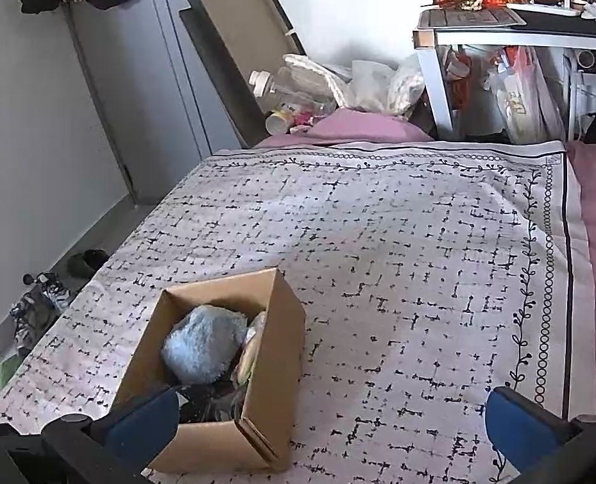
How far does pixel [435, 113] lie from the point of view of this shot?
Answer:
1.025 metres
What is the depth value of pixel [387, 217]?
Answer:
0.709 metres
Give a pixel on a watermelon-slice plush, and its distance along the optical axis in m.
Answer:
I don't see the watermelon-slice plush anywhere in the frame.
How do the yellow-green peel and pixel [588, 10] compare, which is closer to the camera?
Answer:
I don't see the yellow-green peel anywhere in the frame.
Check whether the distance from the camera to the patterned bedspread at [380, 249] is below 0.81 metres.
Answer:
yes
